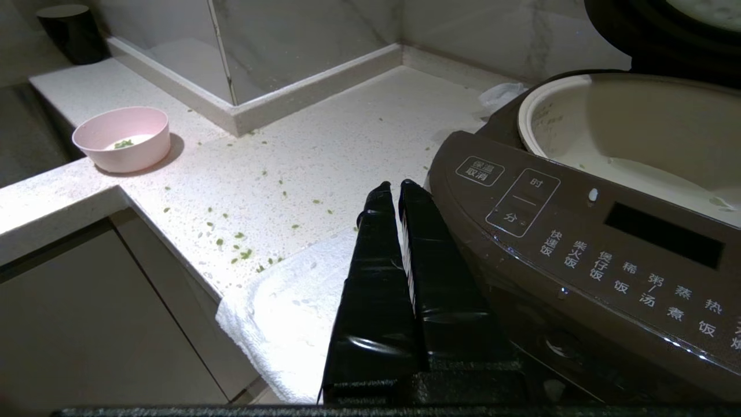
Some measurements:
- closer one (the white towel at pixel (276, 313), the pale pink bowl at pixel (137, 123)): the white towel
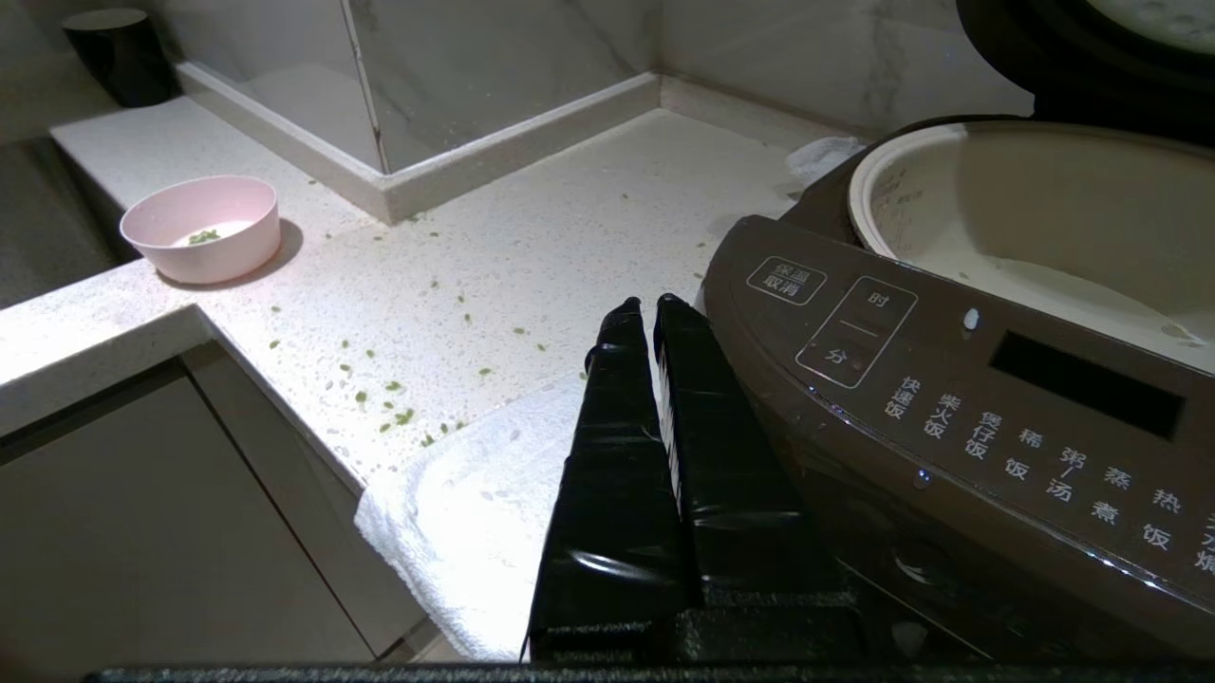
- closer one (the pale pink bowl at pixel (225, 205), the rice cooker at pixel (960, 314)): the rice cooker
